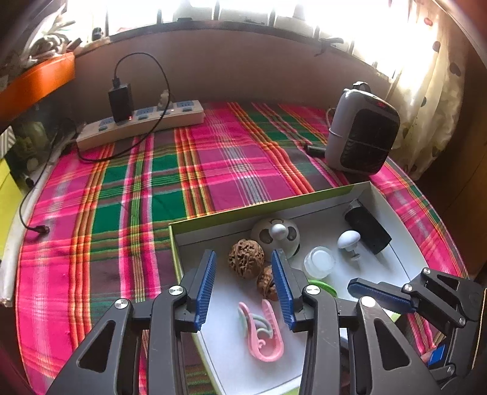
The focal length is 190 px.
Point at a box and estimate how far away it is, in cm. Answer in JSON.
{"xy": [317, 213], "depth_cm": 20.2}
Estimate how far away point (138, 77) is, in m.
0.311
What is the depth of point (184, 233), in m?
0.147
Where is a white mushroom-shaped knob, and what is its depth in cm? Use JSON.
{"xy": [349, 239], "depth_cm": 16.0}
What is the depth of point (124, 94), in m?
0.232
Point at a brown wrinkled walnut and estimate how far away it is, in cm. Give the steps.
Pixel: (246, 255)
Opposite edges: (233, 245), (260, 271)
Span in pixels = √((260 - 233)² + (271 - 245)²) = 37 px
Actual span ≈ 2.8 cm
Distance from the camera = focal length · actual span / span in pixels = 190 · 2.8 / 37 = 14.4 cm
